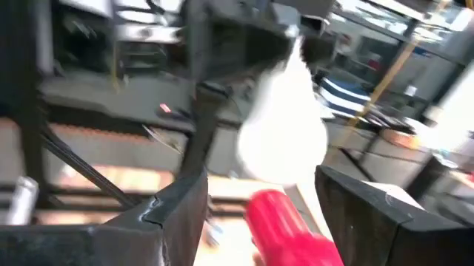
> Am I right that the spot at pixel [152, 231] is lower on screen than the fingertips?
Yes.
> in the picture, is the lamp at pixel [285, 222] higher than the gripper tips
No.
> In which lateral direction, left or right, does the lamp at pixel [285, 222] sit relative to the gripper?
Right.
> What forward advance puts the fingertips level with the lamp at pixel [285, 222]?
9.5 cm.
